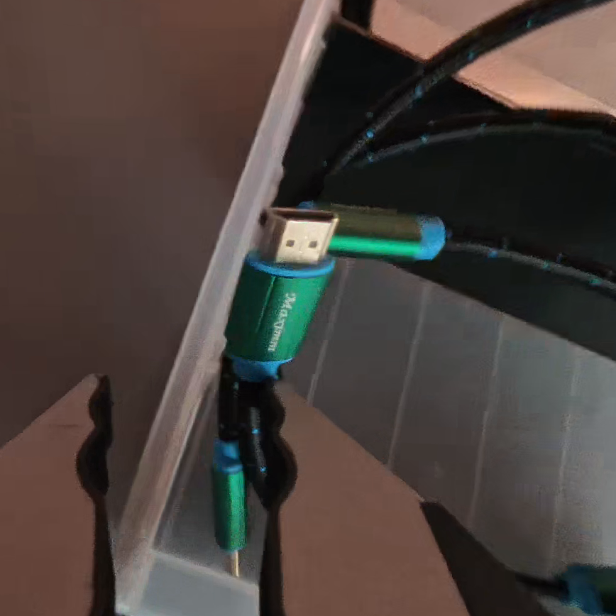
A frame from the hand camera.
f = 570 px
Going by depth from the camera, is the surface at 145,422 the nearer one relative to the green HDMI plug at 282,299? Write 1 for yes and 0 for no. 0
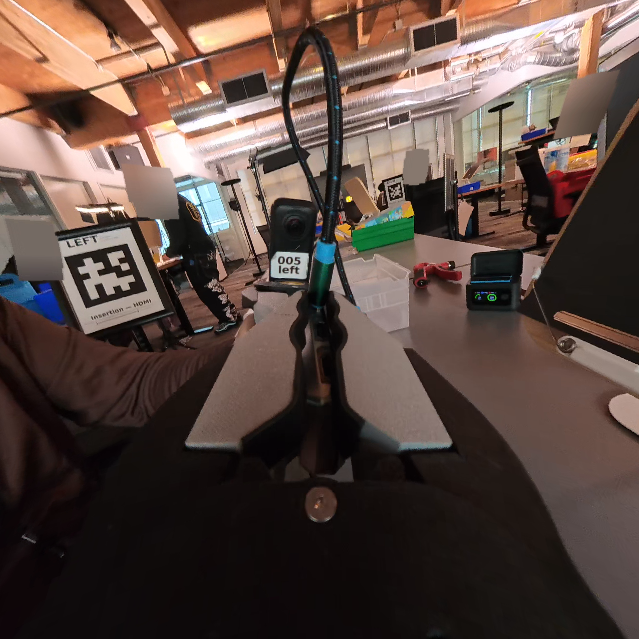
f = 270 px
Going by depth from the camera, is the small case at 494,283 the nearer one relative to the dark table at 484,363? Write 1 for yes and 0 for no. 0
